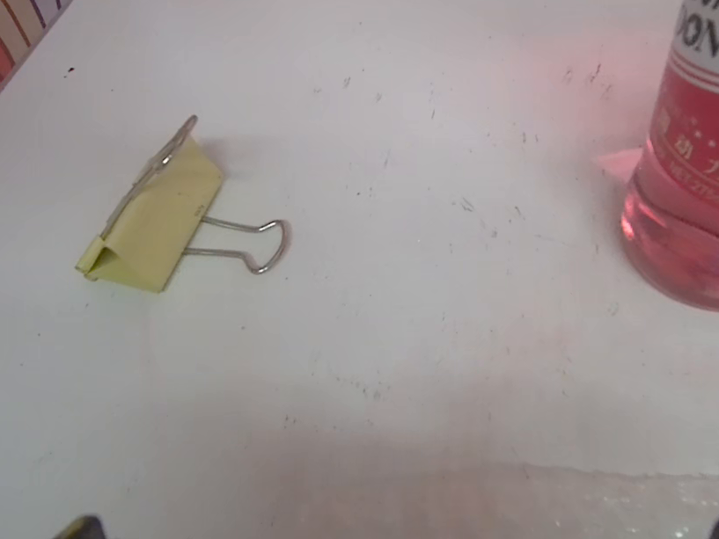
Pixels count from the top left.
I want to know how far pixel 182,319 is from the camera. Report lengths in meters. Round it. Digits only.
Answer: 0.21
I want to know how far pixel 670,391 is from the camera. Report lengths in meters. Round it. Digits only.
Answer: 0.16
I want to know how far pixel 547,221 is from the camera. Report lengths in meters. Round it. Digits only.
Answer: 0.20
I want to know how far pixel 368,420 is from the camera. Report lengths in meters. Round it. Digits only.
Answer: 0.18
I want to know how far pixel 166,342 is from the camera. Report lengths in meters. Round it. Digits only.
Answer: 0.20
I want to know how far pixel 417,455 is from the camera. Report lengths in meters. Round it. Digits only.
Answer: 0.17
